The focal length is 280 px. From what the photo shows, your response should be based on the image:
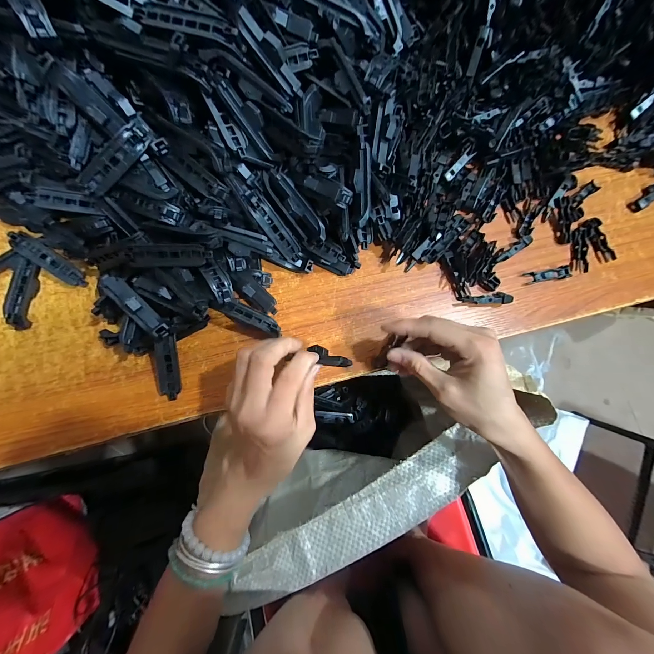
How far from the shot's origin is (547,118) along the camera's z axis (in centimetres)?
34.2

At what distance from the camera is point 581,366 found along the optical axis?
941mm

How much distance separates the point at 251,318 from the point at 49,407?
20.7cm

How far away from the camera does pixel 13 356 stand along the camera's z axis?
0.885 ft

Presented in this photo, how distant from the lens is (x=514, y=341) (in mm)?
740

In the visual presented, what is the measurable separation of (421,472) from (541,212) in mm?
334

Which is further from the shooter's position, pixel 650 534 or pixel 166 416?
pixel 650 534

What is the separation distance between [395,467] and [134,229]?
1.177 feet

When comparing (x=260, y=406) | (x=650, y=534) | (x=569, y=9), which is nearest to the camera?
(x=260, y=406)

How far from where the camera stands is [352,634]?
217 millimetres

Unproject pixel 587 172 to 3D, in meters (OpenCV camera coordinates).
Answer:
(0.330, -0.196, 0.355)

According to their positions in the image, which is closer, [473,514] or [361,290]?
[361,290]

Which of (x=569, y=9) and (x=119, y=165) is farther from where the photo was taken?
(x=569, y=9)

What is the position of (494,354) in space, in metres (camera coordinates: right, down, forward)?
(0.118, 0.019, 0.197)

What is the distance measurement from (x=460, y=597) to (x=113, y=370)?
371 millimetres

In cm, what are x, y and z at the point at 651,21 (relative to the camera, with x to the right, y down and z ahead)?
(35.4, -33.3, 30.6)

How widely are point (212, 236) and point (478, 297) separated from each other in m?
0.275

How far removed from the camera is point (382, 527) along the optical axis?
0.935ft

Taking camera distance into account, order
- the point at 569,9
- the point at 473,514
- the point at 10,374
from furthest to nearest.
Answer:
the point at 473,514 > the point at 569,9 > the point at 10,374

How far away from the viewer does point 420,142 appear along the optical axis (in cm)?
31.2

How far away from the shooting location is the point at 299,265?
296 mm

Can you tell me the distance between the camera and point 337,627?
223 mm

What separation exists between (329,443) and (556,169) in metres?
0.457
